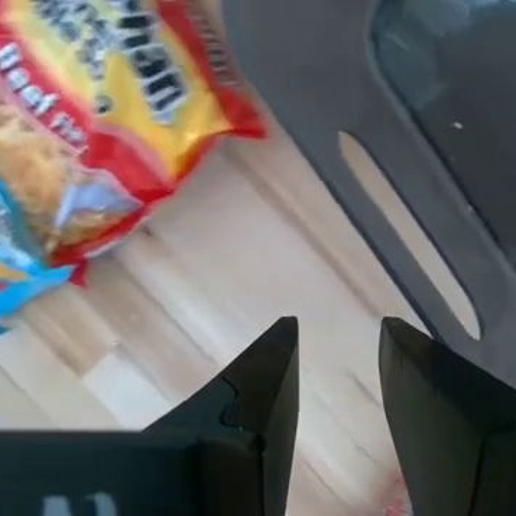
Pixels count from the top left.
What's the left-right and up-down distance between where the gripper is pointing and the red packet seen at (90, 97), in cm? Return JSON. Count right and down as positive.
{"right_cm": -8.1, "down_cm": -5.1}

After going 2.8 cm forward, am I still short of the red packet seen at (90, 97)? Return JSON.
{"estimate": true}

